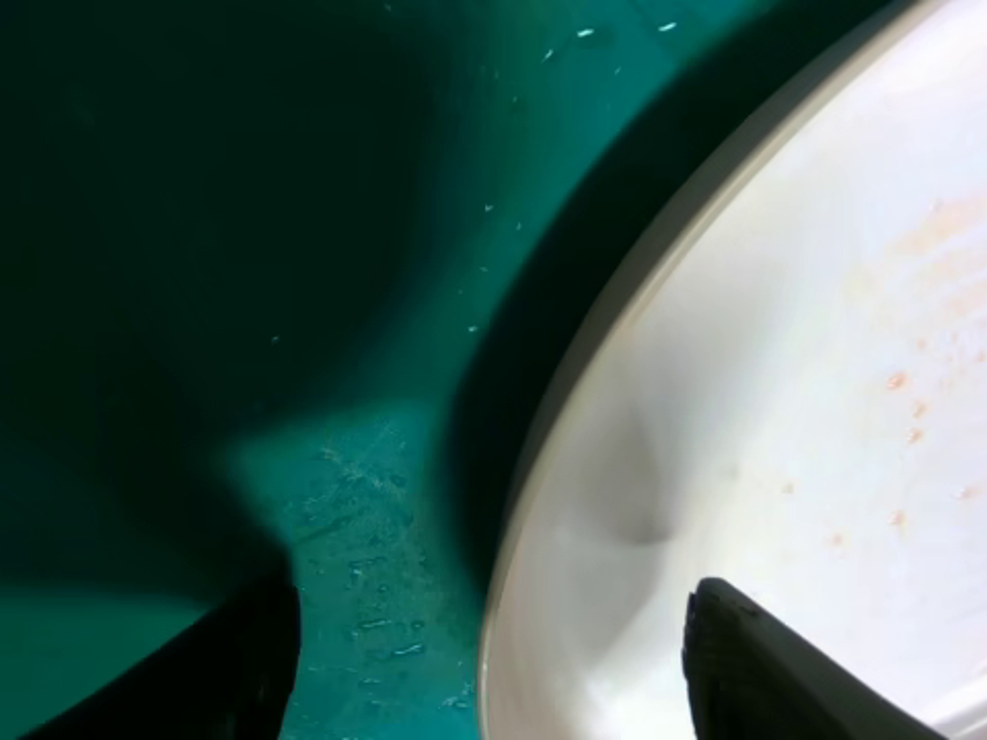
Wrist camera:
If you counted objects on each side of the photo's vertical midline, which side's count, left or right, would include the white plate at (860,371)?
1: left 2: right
2
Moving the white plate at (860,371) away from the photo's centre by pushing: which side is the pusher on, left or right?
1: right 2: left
2
